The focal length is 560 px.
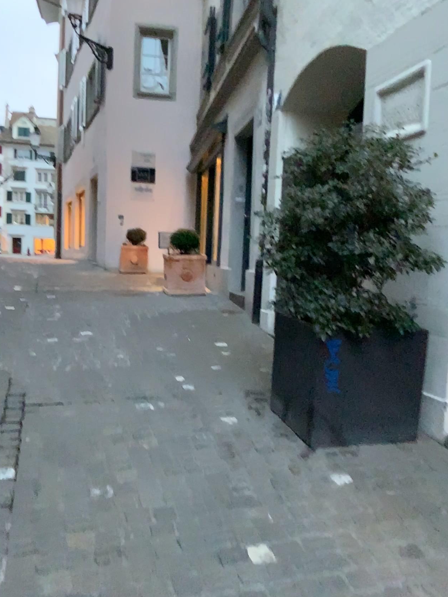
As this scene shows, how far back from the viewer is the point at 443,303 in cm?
285

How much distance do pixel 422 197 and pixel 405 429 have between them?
1.18 m

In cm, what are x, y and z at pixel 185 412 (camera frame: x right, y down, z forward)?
(-22, 66, 322)

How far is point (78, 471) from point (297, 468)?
98cm

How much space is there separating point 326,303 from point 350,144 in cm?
77

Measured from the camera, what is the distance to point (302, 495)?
2336 millimetres

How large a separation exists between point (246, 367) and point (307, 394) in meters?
1.30

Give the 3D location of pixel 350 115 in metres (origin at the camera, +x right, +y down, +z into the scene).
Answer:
(0.85, -1.24, 3.83)

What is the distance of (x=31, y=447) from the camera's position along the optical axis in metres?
2.69

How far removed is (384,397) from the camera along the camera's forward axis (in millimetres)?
2913

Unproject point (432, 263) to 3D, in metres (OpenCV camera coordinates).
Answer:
(1.01, -0.17, 2.75)

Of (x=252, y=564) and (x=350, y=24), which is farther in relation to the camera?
(x=350, y=24)

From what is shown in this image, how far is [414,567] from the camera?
1.90 meters

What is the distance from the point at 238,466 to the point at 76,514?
0.77 meters

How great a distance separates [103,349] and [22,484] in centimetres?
209

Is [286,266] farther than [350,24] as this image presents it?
No

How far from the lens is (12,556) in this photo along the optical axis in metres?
1.89

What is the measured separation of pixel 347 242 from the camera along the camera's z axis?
2.74 meters

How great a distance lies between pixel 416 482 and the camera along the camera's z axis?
8.17 feet

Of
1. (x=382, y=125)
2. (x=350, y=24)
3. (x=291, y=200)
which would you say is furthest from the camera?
(x=350, y=24)

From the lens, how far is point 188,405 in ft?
11.0

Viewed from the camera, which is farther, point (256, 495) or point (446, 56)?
point (446, 56)

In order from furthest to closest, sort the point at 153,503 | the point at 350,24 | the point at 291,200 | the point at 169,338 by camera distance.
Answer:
the point at 169,338 > the point at 350,24 > the point at 291,200 > the point at 153,503
